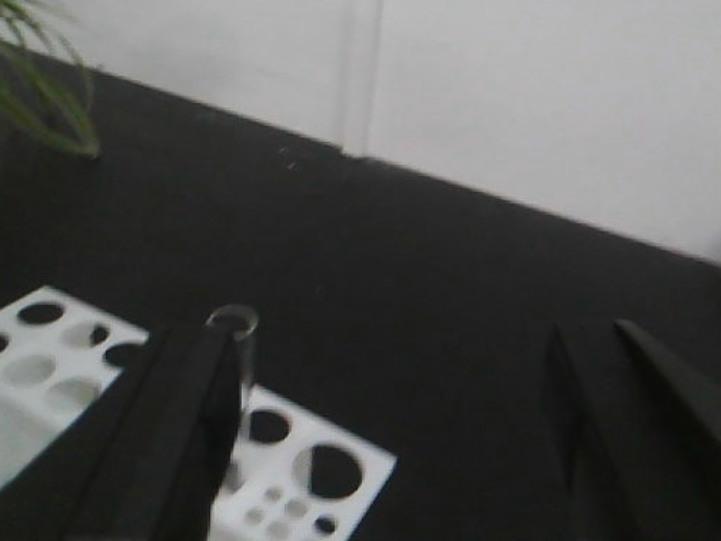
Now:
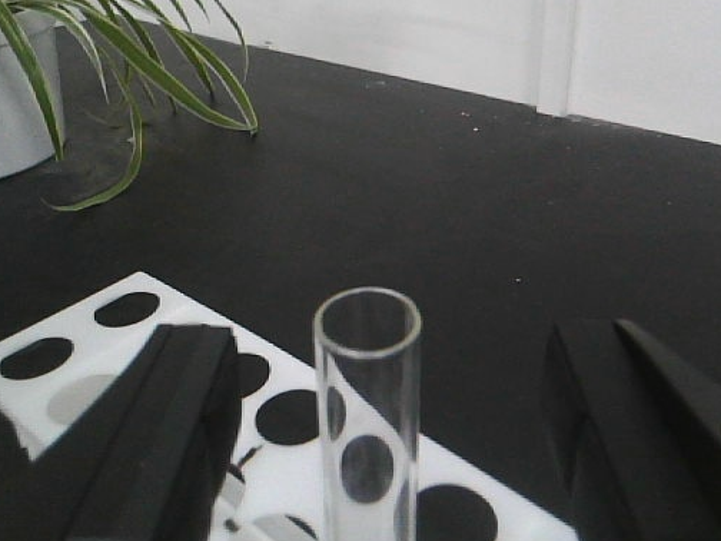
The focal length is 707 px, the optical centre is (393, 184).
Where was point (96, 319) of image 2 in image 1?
[20, 319]
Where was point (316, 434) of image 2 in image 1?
hidden
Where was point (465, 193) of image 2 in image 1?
[282, 220]
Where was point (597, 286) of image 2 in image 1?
[375, 294]
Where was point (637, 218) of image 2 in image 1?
[409, 242]
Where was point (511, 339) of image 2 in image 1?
[312, 332]
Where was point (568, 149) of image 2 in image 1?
[364, 185]
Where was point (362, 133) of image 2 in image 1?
[195, 163]
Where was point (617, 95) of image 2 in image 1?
[403, 143]
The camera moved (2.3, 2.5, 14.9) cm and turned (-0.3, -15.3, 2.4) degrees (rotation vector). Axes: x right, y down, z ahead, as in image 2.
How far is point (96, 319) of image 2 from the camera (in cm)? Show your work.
Same point in image 1: (20, 319)
Lens distortion: small
With the camera's turn undone = (20, 319) rotated by (0.3, 15.3, -2.4) degrees = (241, 313)
Shift in x = 241 - 96 = 145 px
Pixels from centre = 241 - 393 = -152 px
Depth = (focal length * move right - pixels from centre * move ahead) / shift = (707 * 2.3 - (-152) * 14.9) / 145 = (1626.1 - (-2264.8)) / 145 = 3890.9 / 145 = 26.8 cm
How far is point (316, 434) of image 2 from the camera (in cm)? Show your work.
Same point in image 1: hidden, so can't triangulate
Depth by eye ~ 21.0 cm
